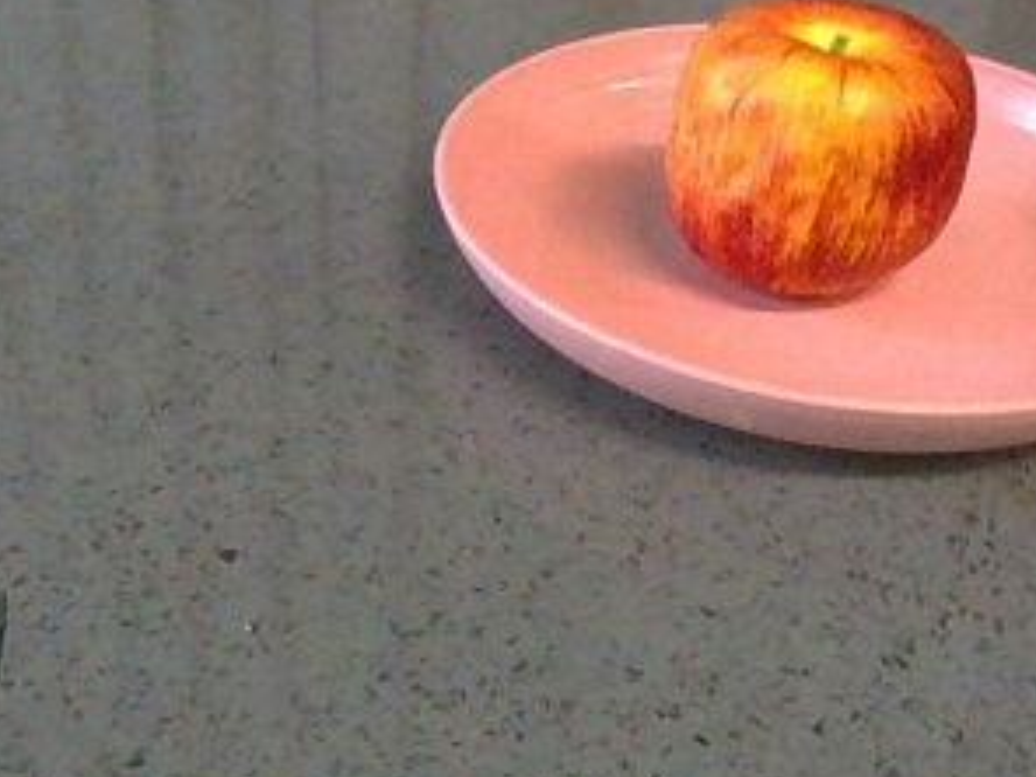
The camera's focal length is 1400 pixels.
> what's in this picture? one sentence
a red and yellow apple sits on a pink plate on a speckled grey surface.
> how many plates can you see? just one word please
one
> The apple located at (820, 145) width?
About 6.6 cm
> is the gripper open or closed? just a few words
can't tell, gripper isn't clearly visible
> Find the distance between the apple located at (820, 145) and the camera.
About 30.3 cm
